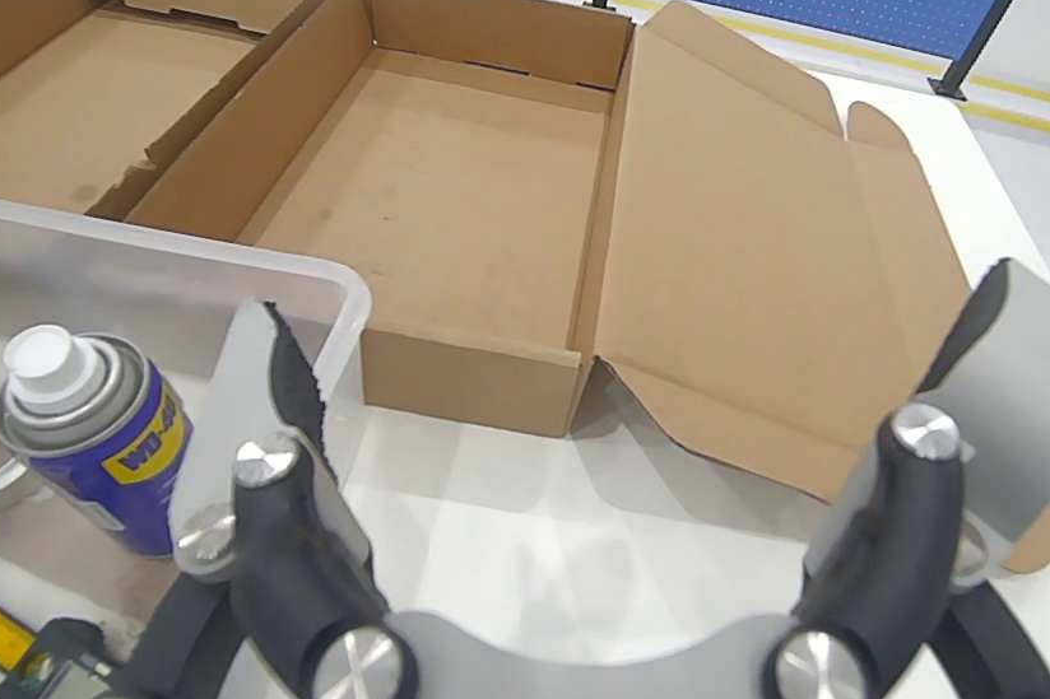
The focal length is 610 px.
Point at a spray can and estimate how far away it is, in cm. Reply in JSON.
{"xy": [84, 408], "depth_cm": 16.8}
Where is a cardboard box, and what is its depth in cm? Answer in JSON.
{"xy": [543, 189], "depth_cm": 41.4}
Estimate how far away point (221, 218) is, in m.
0.331
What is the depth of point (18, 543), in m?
0.227
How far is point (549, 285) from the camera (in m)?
0.360
